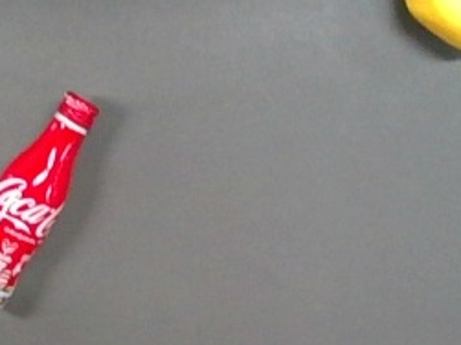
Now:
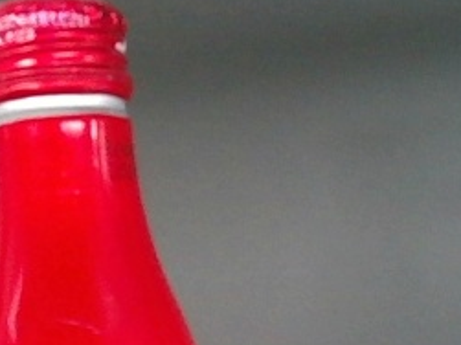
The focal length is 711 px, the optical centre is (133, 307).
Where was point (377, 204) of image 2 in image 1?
[66, 8]
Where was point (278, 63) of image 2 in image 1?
out of view
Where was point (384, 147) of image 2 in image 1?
out of view
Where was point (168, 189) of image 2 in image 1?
out of view
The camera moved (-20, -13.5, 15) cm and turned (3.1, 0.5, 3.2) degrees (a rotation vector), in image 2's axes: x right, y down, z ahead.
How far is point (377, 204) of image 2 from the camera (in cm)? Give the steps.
Same point in image 1: (66, 8)
Lens distortion: small
With the camera's turn undone = (66, 8) rotated by (-3.1, -0.5, -3.2) degrees = (46, 56)
Shift in x = 46 − 377 = -331 px
Pixels from centre = 46 − 133 = -87 px
Depth = (focal length × move right − pixels from centre × move ahead) / shift = (711 × (-20) − (-87) × 15) / (-331) = (-14220 − (-1305)) / (-331) = -12915 / (-331) = 39.0 cm
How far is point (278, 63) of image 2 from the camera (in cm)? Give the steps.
Same point in image 1: out of view, so can't triangulate
Depth by eye ≈ 37.3 cm
